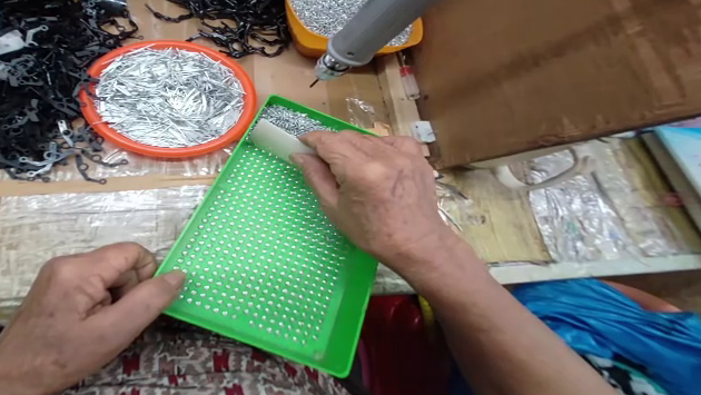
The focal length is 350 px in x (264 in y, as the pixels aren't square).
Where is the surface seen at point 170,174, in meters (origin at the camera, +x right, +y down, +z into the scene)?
(-0.152, -0.022, 0.277)

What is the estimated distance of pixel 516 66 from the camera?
1.077ft

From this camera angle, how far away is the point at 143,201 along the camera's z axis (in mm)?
263

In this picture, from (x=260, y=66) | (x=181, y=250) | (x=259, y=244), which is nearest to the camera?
(x=181, y=250)

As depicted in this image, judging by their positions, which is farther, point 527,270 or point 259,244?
point 527,270

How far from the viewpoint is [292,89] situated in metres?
0.36

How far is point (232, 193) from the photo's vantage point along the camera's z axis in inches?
11.19

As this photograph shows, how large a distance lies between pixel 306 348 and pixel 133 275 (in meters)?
0.14

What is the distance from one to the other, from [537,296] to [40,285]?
0.50 meters

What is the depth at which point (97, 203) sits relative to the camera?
244 millimetres

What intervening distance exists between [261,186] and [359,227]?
0.344 ft

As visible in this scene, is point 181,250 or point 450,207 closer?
point 181,250

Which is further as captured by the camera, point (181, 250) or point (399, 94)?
point (399, 94)

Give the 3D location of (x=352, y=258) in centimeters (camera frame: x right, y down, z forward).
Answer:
(-0.2, 6.5, 31.9)

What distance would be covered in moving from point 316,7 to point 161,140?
242 mm

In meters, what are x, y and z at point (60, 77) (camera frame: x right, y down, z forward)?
(-0.236, -0.130, 0.219)

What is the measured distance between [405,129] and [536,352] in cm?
24.8

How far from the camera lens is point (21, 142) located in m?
0.20

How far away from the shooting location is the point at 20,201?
0.701 feet

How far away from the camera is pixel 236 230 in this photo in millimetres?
275

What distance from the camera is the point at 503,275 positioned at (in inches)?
17.17

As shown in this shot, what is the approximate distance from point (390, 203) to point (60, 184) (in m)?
0.25

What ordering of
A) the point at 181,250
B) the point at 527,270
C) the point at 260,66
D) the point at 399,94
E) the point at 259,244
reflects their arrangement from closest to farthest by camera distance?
1. the point at 181,250
2. the point at 259,244
3. the point at 260,66
4. the point at 399,94
5. the point at 527,270
